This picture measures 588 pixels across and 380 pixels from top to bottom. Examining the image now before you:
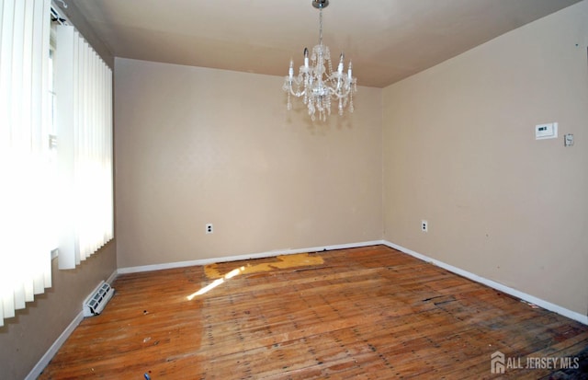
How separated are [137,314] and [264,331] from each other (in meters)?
1.17

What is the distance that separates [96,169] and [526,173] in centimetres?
390

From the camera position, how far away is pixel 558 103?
7.11ft

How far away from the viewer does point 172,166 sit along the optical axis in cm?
331

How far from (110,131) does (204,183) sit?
3.83ft

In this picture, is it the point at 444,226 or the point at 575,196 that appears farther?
the point at 444,226

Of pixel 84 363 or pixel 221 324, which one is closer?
pixel 84 363

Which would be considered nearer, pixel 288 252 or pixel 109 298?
pixel 109 298

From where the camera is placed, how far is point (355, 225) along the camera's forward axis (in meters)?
4.19

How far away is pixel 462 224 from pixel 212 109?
3.39 meters

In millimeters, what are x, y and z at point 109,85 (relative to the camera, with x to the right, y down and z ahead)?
(-1892, -1076, 2674)

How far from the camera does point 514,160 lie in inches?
98.0

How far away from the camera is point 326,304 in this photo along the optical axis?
2.44m

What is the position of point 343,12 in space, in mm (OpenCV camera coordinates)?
(401, -1446, 2123)

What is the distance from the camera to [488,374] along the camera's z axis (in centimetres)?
159

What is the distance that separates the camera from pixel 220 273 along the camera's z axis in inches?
125

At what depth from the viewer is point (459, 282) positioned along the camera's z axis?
9.31 feet

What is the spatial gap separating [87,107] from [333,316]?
8.79 feet

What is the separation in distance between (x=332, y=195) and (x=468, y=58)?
7.70 ft

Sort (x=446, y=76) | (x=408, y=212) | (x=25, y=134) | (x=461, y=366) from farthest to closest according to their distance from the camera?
(x=408, y=212), (x=446, y=76), (x=461, y=366), (x=25, y=134)

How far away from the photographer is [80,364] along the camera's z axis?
1.68m

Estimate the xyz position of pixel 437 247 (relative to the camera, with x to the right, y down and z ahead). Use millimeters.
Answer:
(1846, 743, 3342)

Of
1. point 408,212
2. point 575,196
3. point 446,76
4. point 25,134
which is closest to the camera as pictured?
point 25,134
